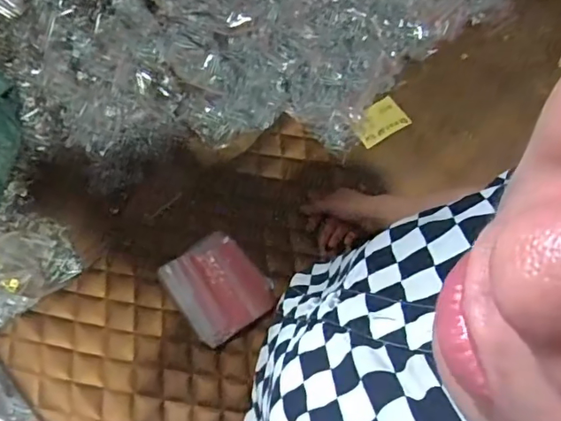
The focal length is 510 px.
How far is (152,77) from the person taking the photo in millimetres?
836

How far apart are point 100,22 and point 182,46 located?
0.460 feet

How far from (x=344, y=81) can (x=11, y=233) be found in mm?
586

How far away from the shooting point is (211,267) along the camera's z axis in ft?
2.45

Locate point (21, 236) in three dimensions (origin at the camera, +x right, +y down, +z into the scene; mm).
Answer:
(-392, 40, 772)

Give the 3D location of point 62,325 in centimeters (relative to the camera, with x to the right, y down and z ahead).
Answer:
(-30.6, 16.1, 71.5)

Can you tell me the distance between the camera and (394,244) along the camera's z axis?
0.39 metres

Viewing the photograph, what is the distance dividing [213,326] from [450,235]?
1.490ft

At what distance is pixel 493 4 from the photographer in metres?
1.02

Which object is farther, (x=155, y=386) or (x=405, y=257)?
(x=155, y=386)

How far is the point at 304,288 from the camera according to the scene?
53.8 centimetres

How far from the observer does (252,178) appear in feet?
2.78

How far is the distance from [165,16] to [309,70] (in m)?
0.25

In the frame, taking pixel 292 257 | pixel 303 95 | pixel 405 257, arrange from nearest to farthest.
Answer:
pixel 405 257 → pixel 292 257 → pixel 303 95

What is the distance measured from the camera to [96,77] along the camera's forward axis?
0.85 metres

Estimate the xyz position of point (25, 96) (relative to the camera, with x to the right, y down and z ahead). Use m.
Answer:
(-0.414, -0.184, 0.825)

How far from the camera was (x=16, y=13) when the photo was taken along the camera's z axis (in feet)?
2.69

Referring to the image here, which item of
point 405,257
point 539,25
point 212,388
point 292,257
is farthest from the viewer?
point 539,25

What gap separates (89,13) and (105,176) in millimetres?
271

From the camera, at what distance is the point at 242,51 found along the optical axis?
0.85 m

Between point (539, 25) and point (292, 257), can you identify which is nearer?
point (292, 257)

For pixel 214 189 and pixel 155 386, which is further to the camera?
pixel 214 189

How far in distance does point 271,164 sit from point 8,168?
40.1cm
